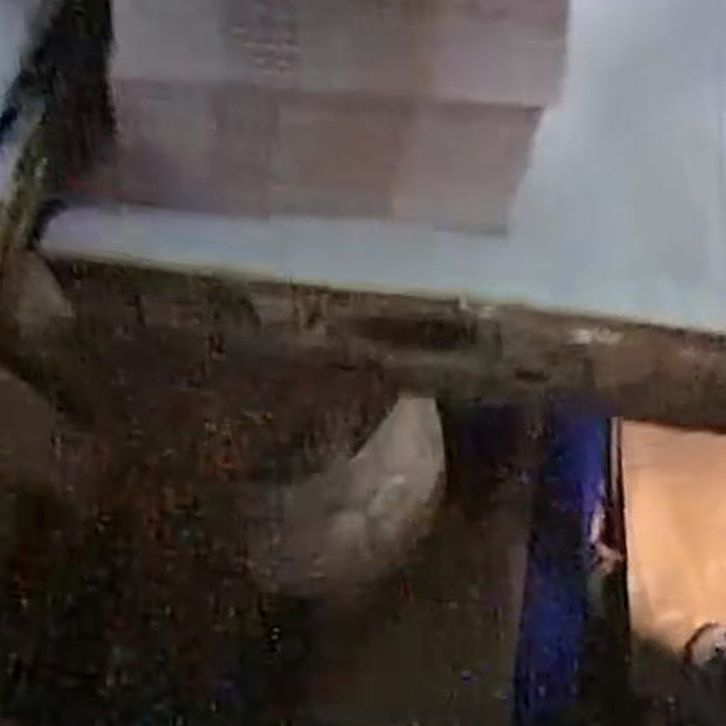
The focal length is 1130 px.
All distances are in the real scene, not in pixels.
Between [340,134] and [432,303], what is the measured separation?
0.080 metres

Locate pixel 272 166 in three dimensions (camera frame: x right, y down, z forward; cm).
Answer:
(-3.9, -8.5, 48.8)

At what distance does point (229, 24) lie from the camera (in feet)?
1.421

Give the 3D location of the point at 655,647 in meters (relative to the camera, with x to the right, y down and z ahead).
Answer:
(0.312, 0.303, 1.182)

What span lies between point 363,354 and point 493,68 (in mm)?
141

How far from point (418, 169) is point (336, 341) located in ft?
0.283

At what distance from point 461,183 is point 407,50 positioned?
6.5cm

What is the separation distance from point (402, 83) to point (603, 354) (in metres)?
0.143

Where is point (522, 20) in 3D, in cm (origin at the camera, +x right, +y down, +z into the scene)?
(6.2, -13.4, 43.3)

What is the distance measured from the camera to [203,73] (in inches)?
17.64

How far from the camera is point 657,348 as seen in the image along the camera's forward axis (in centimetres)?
47.2

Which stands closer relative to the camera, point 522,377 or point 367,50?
point 367,50

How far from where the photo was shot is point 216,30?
17.09 inches

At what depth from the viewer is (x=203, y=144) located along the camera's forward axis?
48.0 cm

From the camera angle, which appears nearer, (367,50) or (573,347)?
(367,50)

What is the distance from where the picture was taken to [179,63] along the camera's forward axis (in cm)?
44.6

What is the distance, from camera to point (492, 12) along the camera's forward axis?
431 millimetres

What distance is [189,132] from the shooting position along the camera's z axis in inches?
18.73

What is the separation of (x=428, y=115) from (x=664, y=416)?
176 millimetres

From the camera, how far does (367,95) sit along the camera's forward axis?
44.9 centimetres
